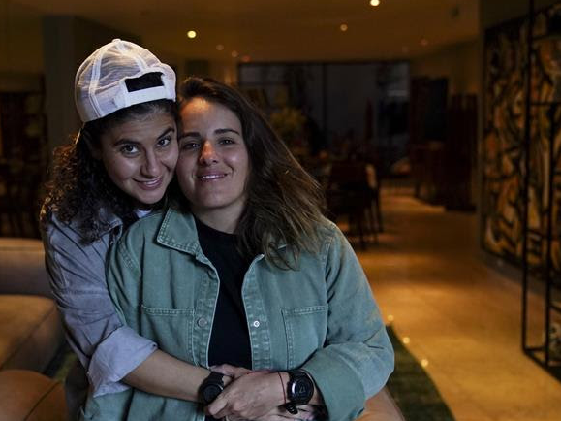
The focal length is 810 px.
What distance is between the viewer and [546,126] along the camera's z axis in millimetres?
6377

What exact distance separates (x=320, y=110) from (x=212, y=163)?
17585 mm

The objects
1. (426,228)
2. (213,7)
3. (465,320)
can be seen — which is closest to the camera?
(465,320)

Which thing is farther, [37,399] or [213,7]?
[213,7]

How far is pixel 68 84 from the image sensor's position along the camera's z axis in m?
9.01

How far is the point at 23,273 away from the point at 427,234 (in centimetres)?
674

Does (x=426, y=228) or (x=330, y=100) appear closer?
(x=426, y=228)

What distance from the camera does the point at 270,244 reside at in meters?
1.61

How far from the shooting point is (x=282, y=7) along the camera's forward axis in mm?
8740

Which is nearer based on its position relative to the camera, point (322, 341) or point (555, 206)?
point (322, 341)

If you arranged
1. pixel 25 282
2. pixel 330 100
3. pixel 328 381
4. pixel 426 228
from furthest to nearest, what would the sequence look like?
pixel 330 100
pixel 426 228
pixel 25 282
pixel 328 381

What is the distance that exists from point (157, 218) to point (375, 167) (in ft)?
36.7

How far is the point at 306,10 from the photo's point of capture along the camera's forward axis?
9.06 meters

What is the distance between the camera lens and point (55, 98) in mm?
8995

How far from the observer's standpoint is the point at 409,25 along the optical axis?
11.1m

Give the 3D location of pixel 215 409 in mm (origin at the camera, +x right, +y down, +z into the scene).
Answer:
(-121, 373, 1491)

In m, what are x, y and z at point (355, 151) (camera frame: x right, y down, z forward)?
(1.14, -0.90, 12.52)

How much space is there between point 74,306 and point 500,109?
6.56 meters

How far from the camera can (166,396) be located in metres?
1.58

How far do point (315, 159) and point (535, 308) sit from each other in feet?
20.6

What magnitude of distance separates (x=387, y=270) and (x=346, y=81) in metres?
11.4

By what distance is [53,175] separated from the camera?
5.56 ft

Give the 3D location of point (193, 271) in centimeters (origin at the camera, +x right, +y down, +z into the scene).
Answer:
(-18, 12, 162)
